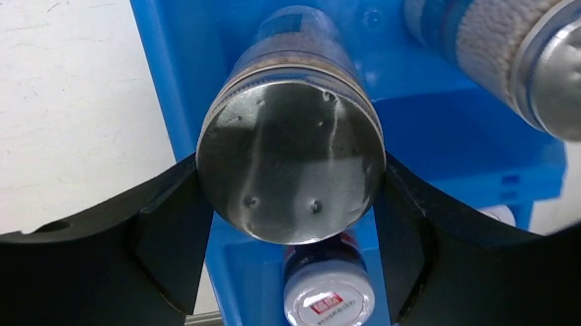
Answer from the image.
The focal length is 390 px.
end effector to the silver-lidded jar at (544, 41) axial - 24 millimeters.
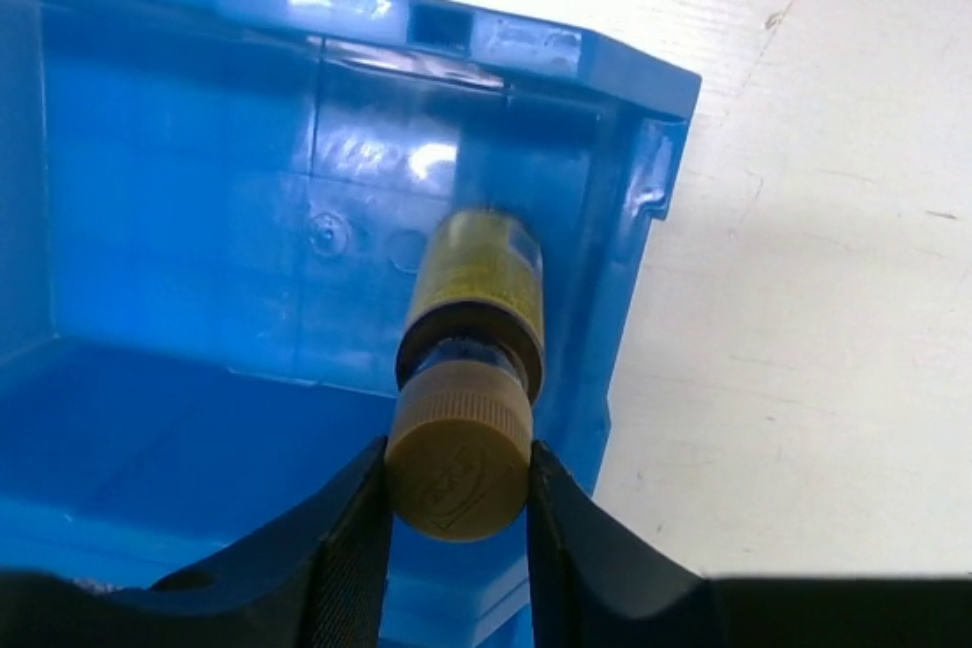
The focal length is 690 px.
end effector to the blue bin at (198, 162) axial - 143 millimeters.
